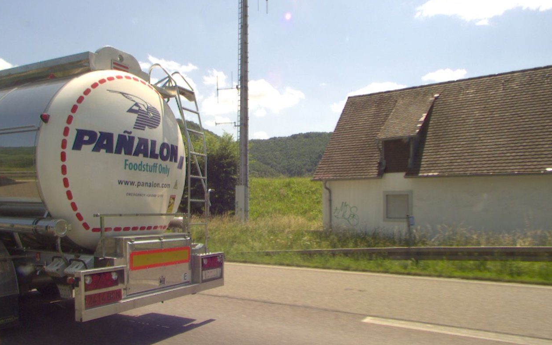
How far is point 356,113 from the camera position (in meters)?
21.8

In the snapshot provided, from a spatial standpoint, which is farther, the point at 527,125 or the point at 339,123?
the point at 339,123

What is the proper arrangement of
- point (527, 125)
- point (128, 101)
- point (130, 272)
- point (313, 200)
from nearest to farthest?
point (130, 272) < point (128, 101) < point (527, 125) < point (313, 200)

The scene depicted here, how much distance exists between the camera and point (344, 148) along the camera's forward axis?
20256mm

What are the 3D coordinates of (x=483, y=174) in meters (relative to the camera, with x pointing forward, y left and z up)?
(15.96, -7.30, -0.10)

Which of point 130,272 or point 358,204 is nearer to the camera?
point 130,272

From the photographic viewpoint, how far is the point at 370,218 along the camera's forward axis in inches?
732

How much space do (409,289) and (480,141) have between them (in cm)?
1052

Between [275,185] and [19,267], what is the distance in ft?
99.9

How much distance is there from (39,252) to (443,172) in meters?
14.9

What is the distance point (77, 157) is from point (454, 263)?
910 centimetres

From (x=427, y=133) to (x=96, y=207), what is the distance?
54.1 feet

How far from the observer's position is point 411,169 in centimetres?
1756

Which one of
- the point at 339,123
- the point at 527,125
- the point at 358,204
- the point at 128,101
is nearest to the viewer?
the point at 128,101

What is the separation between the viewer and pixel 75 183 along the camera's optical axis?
4.48m

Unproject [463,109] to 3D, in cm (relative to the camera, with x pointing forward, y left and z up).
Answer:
(1880, -769, 248)

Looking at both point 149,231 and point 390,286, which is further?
point 390,286

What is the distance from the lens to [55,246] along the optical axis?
203 inches

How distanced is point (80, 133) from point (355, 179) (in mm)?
15098

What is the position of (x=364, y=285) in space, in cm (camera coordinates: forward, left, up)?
(882, -178, -222)

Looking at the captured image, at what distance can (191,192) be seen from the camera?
557 cm

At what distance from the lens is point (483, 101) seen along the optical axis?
18.7 metres

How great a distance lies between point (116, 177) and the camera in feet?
14.7
